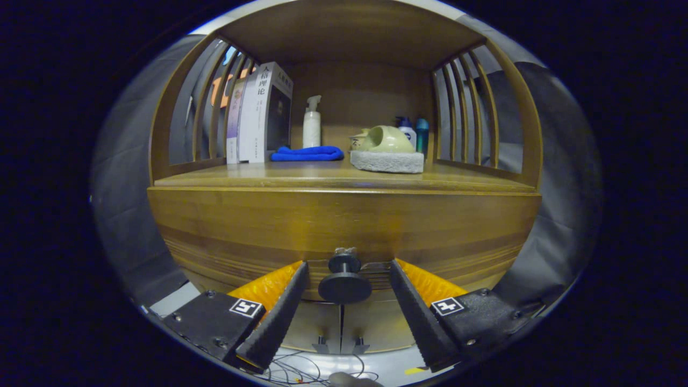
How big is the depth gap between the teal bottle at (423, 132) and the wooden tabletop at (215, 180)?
Looks like 30.5 cm.

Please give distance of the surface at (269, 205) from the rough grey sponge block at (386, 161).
About 11.4 cm, straight-line.

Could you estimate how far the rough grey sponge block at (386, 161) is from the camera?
Depth: 16.2 cm.

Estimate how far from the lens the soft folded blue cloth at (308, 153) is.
About 32.1 cm.

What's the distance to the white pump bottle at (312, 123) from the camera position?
Depth: 39.2 cm.

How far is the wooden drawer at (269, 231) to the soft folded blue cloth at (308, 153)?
It's about 23.1 cm.

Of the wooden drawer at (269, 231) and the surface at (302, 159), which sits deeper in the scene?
It's the surface at (302, 159).

